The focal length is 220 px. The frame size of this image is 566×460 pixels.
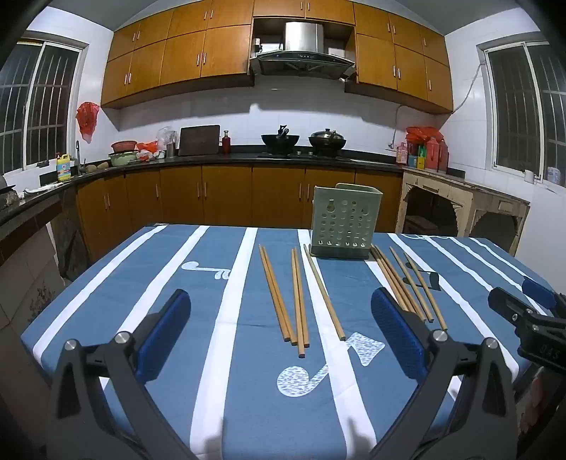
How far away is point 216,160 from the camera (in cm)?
147.5

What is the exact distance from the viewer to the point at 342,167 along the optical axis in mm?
1507

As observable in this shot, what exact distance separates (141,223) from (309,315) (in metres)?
1.884

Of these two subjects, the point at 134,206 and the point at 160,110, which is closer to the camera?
the point at 134,206

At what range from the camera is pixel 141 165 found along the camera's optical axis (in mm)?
1461

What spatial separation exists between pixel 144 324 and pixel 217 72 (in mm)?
1945

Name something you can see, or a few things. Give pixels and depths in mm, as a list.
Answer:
- table (247, 407): 150 mm
- pale green perforated utensil holder (344, 220): 409 mm
- kitchen counter (229, 157): 1544 mm

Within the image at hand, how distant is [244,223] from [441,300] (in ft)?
4.906

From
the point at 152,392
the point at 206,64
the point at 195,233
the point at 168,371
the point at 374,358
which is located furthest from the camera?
the point at 206,64

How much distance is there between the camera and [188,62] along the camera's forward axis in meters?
1.324

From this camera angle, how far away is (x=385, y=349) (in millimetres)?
215

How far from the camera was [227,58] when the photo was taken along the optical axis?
133.8 centimetres

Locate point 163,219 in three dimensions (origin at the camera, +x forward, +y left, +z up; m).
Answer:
(1.631, 0.995, 0.097)

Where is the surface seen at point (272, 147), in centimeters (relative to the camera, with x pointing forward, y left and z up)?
(167.7, 8.1, 67.8)

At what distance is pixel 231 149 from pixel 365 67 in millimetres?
1477

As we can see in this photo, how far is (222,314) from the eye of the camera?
0.890 ft

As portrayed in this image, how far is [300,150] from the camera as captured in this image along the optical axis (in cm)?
198.7

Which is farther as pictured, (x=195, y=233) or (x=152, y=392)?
(x=195, y=233)
